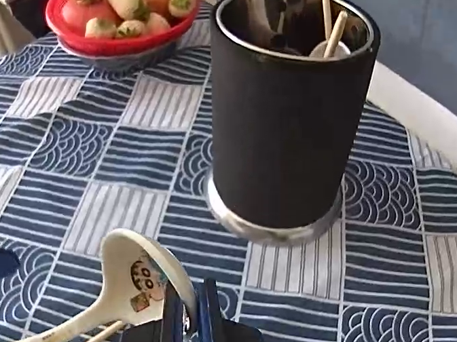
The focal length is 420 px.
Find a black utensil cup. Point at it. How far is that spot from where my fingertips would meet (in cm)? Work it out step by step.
Where the fingertips would meet: pixel (184, 303), depth ~ 12.9 cm
Black utensil cup: pixel (285, 109), depth ~ 22.8 cm
Ahead = object depth - fingertip depth = 22.8 - 12.9 = 9.9 cm
Right of the fingertips ~ 5.8 cm
Down from the fingertips ~ -8.1 cm
Straight-line distance = sqrt(ahead**2 + right**2 + down**2) = sqrt(9.9**2 + 5.8**2 + (-8.1)**2) = 14.0 cm
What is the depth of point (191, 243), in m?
0.324
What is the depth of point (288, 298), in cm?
28.6
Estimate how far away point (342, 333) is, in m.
0.265
